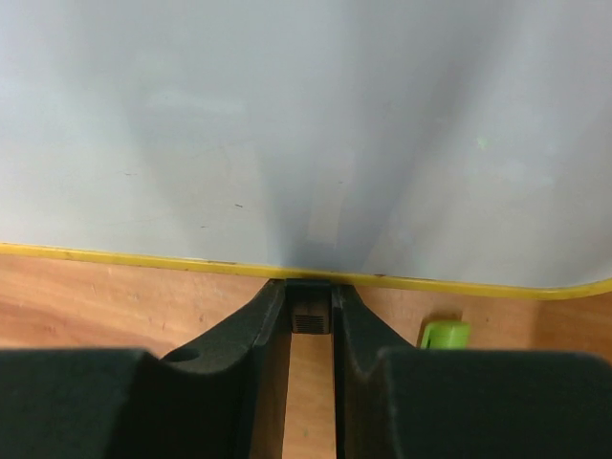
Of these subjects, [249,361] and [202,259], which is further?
[202,259]

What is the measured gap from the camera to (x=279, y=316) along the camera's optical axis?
4.05 inches

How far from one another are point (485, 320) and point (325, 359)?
61 millimetres

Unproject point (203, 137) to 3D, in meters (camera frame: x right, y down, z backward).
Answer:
(-0.019, -0.017, -0.078)

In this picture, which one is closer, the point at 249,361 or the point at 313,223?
the point at 249,361

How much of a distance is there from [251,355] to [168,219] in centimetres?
4.4

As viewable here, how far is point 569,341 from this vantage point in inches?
5.73

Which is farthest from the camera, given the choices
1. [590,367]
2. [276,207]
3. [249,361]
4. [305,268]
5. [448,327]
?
[448,327]

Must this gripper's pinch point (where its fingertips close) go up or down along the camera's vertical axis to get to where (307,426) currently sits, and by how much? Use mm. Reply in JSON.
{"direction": "down", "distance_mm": 56}

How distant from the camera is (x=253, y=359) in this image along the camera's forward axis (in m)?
0.073

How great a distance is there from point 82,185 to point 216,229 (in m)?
0.031

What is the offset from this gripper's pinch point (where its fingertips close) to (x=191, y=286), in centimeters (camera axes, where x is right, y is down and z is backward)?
(-4.5, 0.3, -0.8)

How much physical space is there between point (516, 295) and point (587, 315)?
42 mm

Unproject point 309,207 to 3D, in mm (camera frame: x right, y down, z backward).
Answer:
(1, -5, -91)

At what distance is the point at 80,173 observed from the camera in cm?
9.0

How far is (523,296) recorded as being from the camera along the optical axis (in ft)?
0.414

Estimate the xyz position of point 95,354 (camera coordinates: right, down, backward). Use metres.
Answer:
(-0.018, 0.011, -0.036)

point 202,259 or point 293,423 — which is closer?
point 202,259

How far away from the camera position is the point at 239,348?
7.9 cm

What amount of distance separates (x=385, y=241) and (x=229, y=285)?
0.076m

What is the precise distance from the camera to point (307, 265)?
0.118m

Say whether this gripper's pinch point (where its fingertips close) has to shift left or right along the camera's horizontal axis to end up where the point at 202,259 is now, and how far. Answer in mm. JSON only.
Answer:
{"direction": "left", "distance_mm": 34}

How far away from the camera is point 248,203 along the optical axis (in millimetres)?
92

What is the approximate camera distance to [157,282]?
6.22 inches

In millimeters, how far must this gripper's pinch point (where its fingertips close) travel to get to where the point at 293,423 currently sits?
56

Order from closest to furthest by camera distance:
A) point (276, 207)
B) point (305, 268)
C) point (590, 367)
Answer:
1. point (590, 367)
2. point (276, 207)
3. point (305, 268)
